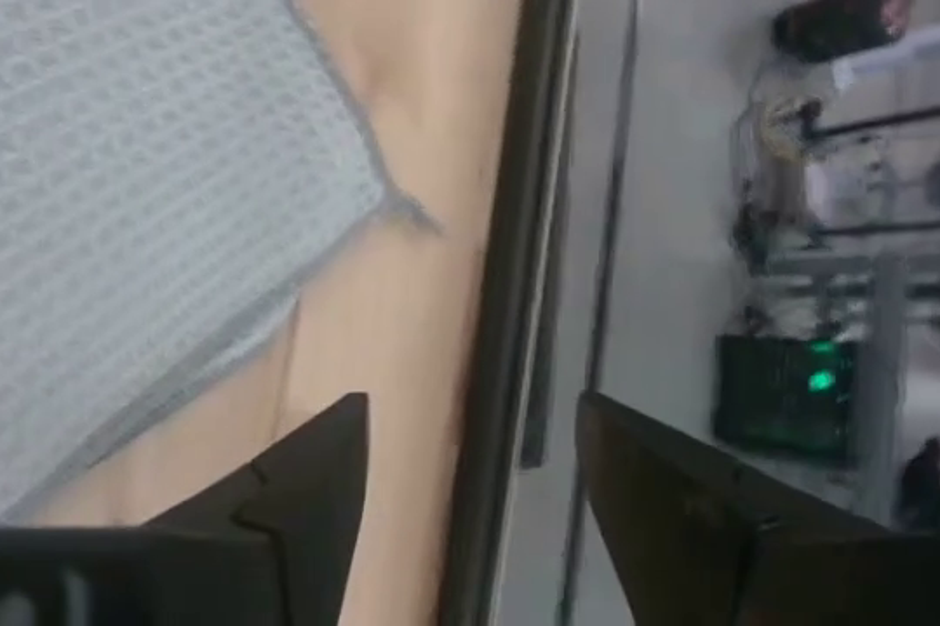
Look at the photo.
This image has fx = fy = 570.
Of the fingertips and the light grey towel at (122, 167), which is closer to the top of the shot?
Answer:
The light grey towel at (122, 167)
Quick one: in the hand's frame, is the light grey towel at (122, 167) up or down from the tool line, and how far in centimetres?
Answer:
Up: 3.8 cm
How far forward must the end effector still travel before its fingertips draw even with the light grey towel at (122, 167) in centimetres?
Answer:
8.4 cm
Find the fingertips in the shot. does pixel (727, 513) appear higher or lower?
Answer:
Lower
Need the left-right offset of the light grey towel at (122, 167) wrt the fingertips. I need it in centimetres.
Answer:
Left: 10.3 cm
